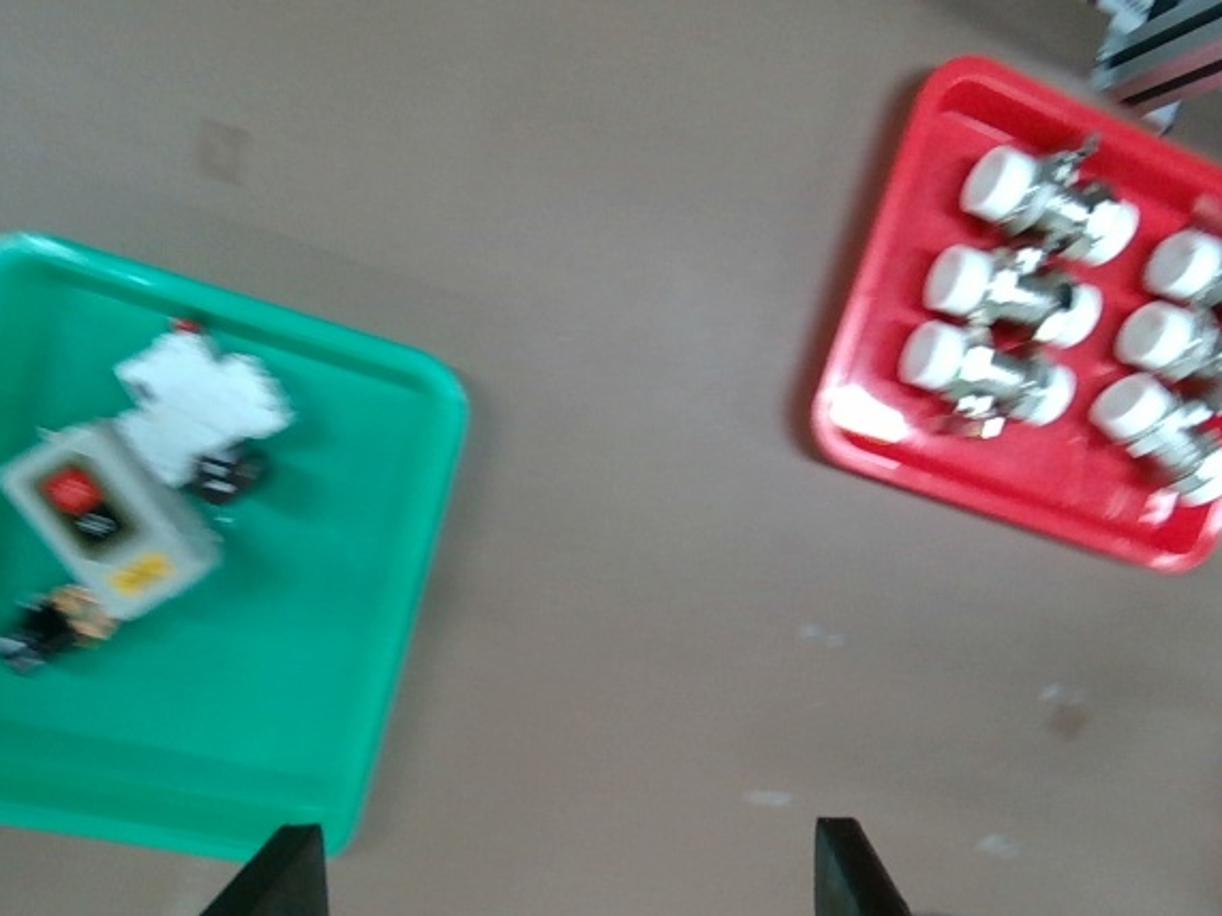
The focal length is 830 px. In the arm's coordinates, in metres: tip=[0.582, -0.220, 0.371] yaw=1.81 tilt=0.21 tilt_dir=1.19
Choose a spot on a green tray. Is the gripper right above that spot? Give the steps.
Green tray: at (223, 722)
Going straight down, the gripper lands at: (507, 500)
Offset right in the image ≈ -0.183 m
Offset up in the image ≈ -0.130 m
Image right, in the arm's axes = (cos(yaw), sin(yaw)) = (cos(1.81), sin(1.81)) = (-0.237, 0.972)
Image up, in the arm's axes = (-sin(yaw), cos(yaw)) = (-0.972, -0.237)
Move = offset right · image right + offset up · image up = -0.183 · (-0.237, 0.972) + (-0.130) · (-0.972, -0.237) = (0.170, -0.147) m
New position = tip + move = (0.582, -0.220) + (0.170, -0.147) = (0.752, -0.367) m
Distance to move = √(0.170² + (-0.147)²) = 0.225 m
Lined up (within 0.02 m)? 0.225 ≥ 0.02, so no
